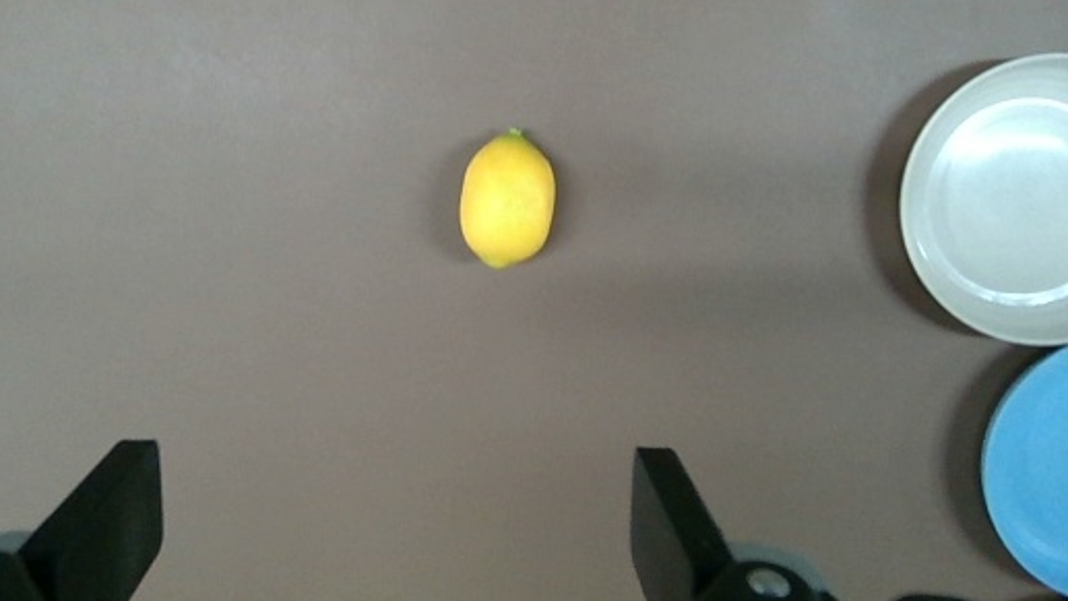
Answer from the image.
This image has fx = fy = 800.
1. Before the grasp: does the lemon fit within a 0.1 m grip aperture? Answer yes or no.
yes
2. At what distance from the camera does the lemon appear? Use m. Use a full sentence.
The camera's distance to the lemon comes out to 0.514 m.
3. What's the range from the camera to the beige plate? Use m. Use a full sentence.
In this image, the depth of the beige plate is roughly 0.544 m.
